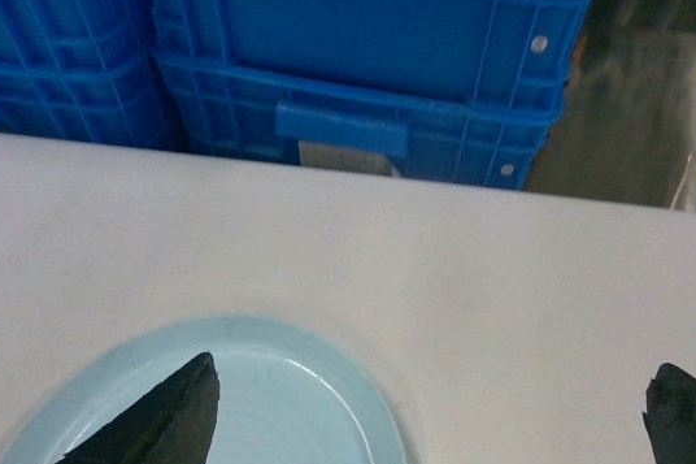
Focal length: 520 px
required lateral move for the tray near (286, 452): Left.
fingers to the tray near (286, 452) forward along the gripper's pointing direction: 10 centimetres.
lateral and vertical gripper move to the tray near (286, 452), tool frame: Left 6 centimetres and down 14 centimetres.
